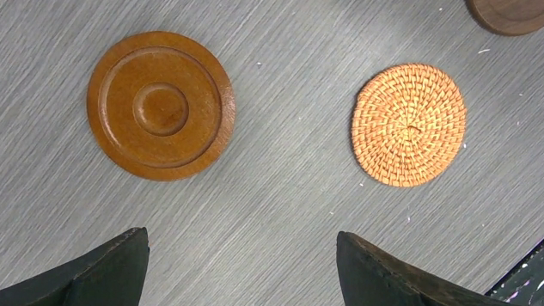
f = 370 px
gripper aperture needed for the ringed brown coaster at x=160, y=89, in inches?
About 4.2 inches.
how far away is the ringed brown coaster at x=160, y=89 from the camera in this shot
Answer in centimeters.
27.5 centimeters, roughly.
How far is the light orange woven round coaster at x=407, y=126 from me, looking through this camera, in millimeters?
Looks like 300 millimeters.
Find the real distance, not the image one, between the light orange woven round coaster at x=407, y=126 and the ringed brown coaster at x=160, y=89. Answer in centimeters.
Somewhere around 19.8 centimeters.
